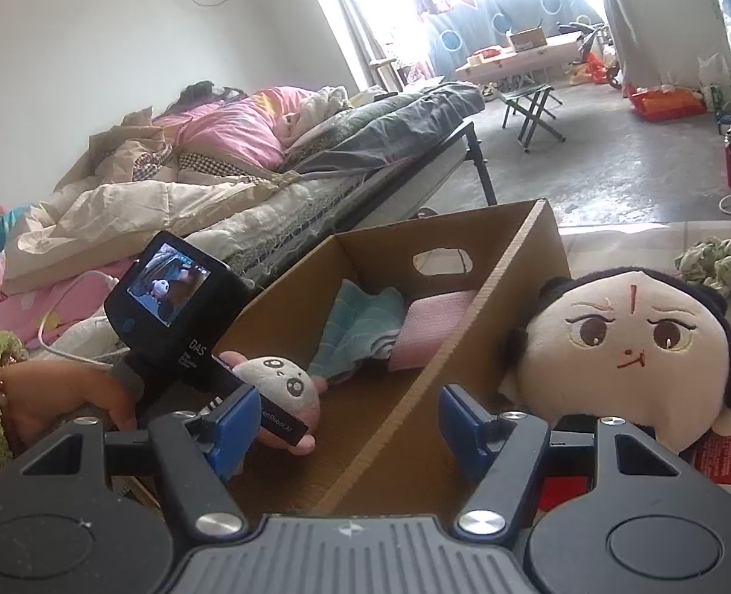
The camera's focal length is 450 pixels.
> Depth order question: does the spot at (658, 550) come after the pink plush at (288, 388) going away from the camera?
no
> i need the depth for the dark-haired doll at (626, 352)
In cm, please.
20.9 centimeters
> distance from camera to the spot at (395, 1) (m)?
3.122 meters
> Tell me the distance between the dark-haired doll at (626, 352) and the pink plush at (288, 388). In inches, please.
10.9 inches
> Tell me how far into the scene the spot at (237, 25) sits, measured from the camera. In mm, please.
2758 millimeters
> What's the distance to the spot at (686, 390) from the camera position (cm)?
18.5 centimeters
